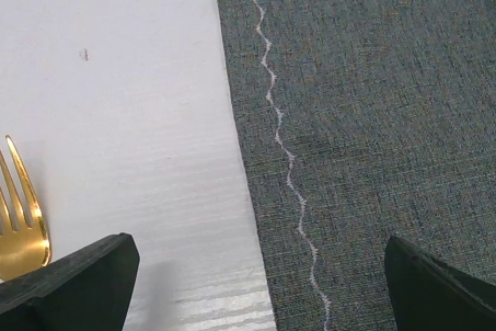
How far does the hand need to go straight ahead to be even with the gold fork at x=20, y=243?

0.5 inches.

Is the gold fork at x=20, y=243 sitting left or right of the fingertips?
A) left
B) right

A

